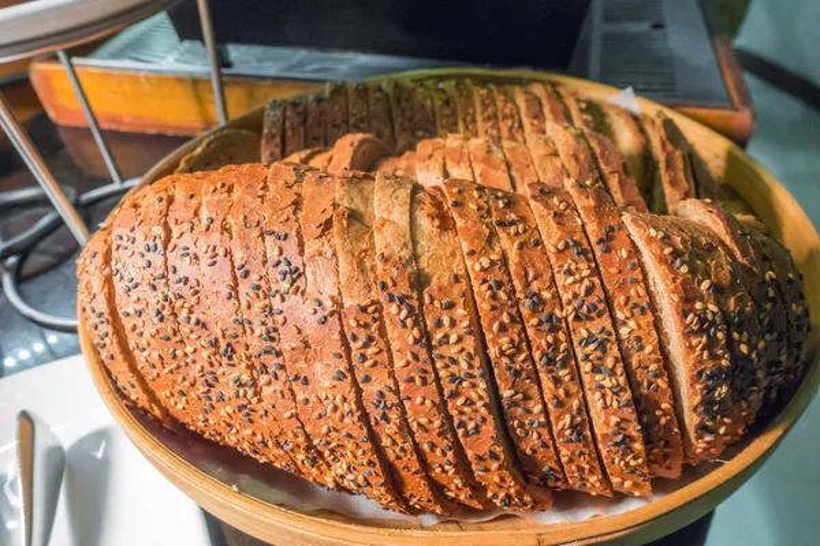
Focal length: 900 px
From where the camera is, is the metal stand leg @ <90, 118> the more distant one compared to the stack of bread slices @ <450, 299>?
yep
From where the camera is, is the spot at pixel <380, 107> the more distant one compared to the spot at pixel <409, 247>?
yep
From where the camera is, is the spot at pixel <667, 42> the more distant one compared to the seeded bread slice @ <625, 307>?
yep
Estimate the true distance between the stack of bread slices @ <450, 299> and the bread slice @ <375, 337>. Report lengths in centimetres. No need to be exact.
~3 centimeters
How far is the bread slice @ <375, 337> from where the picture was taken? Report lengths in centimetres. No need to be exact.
~31 centimeters
